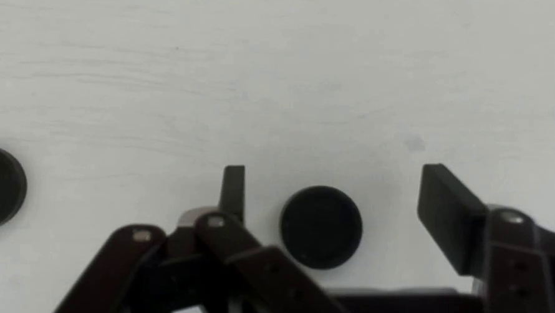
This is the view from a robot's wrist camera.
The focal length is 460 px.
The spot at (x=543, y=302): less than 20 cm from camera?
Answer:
Yes
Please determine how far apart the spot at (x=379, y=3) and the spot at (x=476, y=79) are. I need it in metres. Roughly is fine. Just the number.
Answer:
0.05
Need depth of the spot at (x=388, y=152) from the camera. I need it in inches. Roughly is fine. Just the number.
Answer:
7
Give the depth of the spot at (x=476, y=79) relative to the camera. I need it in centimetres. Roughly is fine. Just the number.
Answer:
19
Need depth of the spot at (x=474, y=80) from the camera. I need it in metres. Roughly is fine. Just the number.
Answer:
0.19
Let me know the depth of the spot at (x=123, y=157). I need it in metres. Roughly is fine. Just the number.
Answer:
0.17
